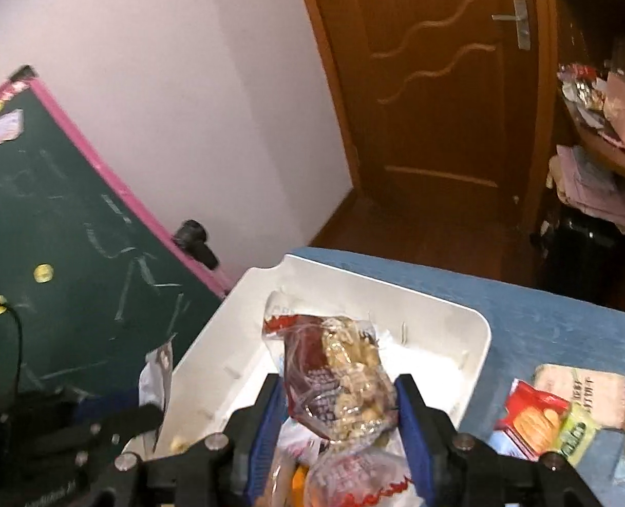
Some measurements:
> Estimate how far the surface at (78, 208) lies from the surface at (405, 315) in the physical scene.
approximately 52.6 cm
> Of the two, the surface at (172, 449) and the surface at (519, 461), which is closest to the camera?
the surface at (519, 461)
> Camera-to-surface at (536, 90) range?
approximately 79.5 cm
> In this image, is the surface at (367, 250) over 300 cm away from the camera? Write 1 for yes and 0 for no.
0
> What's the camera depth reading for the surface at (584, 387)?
approximately 19.9 cm
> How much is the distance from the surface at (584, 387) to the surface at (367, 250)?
approximately 118.6 cm
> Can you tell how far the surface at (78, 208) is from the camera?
approximately 42.3 cm
